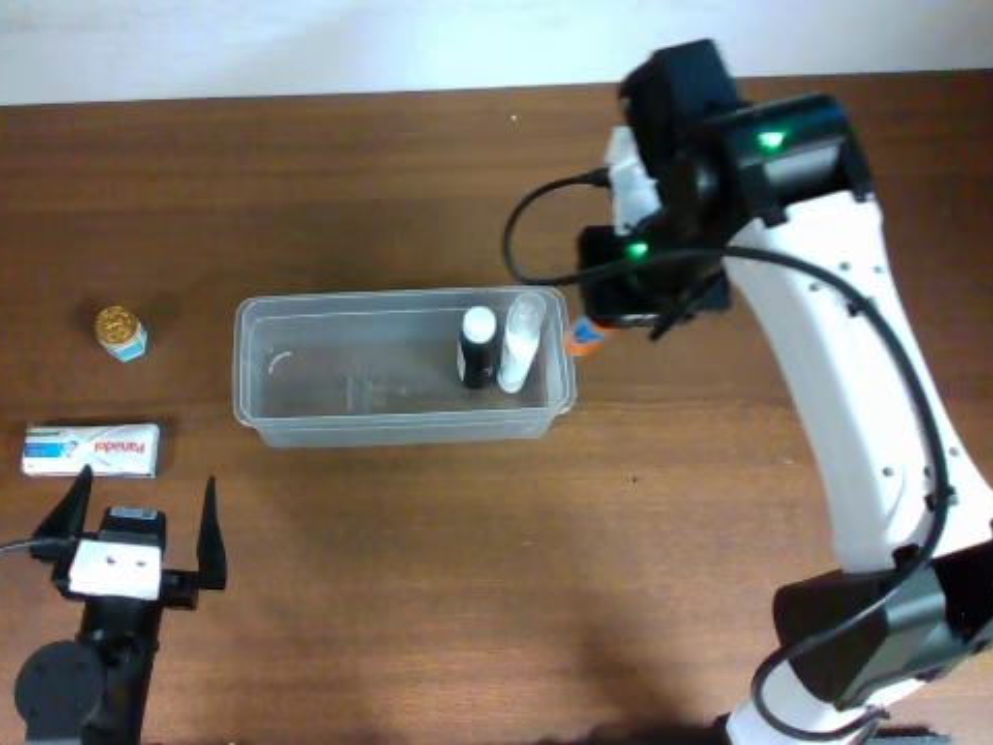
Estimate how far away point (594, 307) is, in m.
0.638
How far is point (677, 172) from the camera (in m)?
0.503
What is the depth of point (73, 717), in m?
0.586
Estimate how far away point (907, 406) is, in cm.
44.4
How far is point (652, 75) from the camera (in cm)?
56.9
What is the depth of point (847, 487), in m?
0.461
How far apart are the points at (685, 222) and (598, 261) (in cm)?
13.4
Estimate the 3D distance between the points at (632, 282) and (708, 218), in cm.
12.8
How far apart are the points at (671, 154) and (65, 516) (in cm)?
50.5
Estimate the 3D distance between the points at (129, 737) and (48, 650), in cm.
10.0
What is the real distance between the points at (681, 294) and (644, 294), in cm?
2.5
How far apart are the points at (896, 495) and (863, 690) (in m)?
0.115
